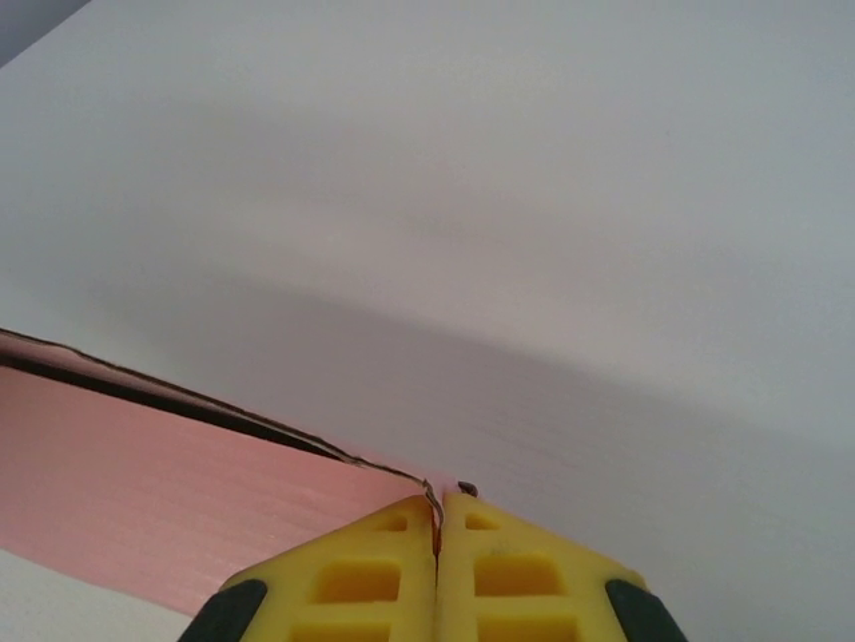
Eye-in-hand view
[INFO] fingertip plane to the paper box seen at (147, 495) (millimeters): 31
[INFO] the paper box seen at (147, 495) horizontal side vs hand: left
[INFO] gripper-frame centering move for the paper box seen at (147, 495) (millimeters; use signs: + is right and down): -73, 25
